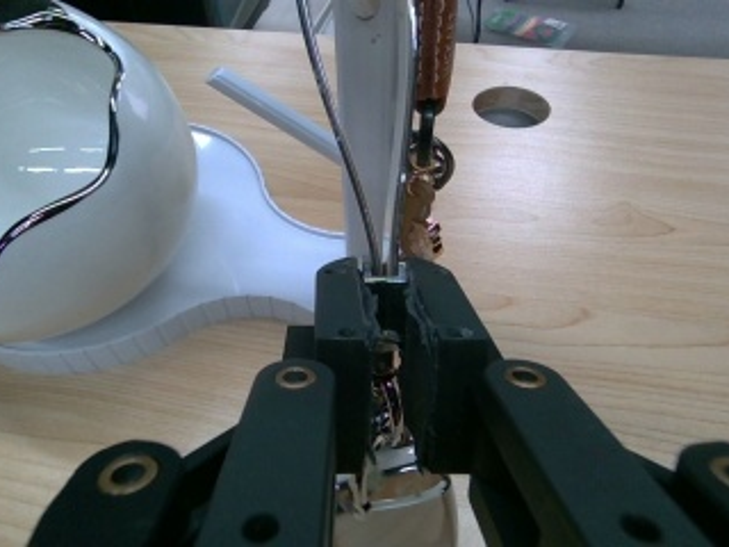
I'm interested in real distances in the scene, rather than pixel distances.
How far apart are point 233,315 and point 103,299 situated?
6.1 cm

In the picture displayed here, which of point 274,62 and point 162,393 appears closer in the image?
point 162,393

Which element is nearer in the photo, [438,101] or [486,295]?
[438,101]

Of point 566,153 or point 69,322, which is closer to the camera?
point 69,322

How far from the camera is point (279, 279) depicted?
0.727 ft

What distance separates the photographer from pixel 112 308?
0.596ft

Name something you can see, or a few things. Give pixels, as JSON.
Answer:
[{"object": "silver chain", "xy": [333, 126]}]

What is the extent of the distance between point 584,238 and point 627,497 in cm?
22.0

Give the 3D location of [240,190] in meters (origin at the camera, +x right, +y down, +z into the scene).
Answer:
(-0.066, -0.044, 0.261)

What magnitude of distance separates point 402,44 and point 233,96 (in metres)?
0.069

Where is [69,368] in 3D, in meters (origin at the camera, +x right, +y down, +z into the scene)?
(-0.126, 0.040, 0.204)

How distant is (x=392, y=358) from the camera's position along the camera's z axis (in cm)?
9.7

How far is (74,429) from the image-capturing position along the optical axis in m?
0.191

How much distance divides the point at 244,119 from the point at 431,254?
0.649 feet

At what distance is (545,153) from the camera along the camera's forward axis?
0.973 ft

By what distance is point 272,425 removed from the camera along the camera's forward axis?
0.205 feet

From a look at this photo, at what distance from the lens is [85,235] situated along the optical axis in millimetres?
152

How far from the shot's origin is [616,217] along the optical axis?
261mm
